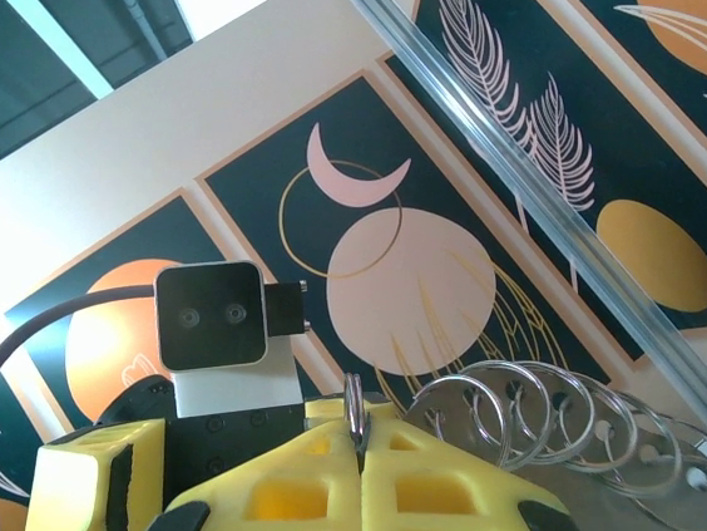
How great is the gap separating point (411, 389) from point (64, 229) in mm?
566

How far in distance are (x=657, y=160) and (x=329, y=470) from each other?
604 mm

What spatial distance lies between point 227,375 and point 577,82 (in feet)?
1.831

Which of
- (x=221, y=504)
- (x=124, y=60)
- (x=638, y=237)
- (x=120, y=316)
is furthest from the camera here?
(x=124, y=60)

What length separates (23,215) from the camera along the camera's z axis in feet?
2.406

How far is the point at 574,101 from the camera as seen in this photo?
1.967ft

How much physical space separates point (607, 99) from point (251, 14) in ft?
1.878

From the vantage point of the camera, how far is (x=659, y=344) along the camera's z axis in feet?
2.328

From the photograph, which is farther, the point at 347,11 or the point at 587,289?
the point at 347,11

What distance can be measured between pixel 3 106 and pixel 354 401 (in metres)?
3.535

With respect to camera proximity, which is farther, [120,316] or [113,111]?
[113,111]

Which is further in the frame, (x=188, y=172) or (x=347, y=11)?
(x=347, y=11)

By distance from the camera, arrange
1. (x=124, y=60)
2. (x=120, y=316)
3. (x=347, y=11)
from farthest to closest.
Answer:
(x=124, y=60) → (x=347, y=11) → (x=120, y=316)

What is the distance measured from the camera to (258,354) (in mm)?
195

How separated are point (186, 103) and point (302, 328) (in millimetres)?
686

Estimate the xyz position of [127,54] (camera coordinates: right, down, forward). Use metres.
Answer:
(-1.385, -1.289, 3.004)

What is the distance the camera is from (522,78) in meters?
0.654

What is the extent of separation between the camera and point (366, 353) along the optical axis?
721mm

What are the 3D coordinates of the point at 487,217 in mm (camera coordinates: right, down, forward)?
(206, -73, 764)

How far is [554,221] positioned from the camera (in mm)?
743

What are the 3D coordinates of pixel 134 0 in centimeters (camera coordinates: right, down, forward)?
(-91.7, -110.9, 205.4)

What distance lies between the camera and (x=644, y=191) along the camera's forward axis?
59.2cm

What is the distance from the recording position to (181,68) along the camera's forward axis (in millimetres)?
789
